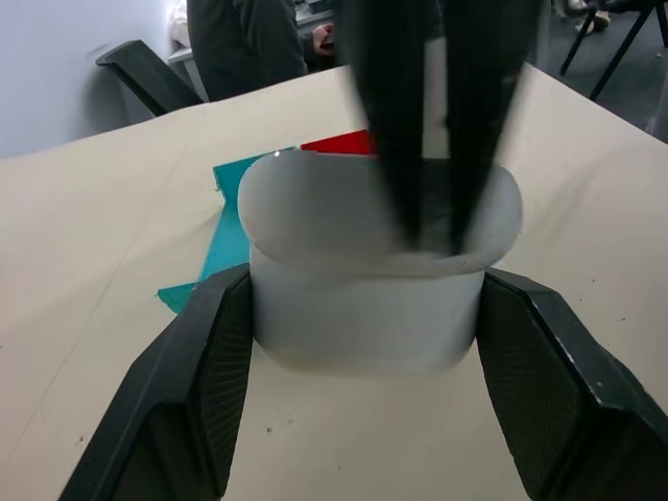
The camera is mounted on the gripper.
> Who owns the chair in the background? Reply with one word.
Unknown
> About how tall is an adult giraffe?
An adult giraffe is usually about 4 to 6 meters tall.
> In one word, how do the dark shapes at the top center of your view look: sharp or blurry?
Blurry
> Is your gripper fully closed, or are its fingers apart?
Fingers apart, around something white
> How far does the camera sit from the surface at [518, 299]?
2.9 inches
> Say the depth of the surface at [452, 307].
3.2 inches
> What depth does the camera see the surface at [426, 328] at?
3.3 inches
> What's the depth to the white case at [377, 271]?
3.0 inches
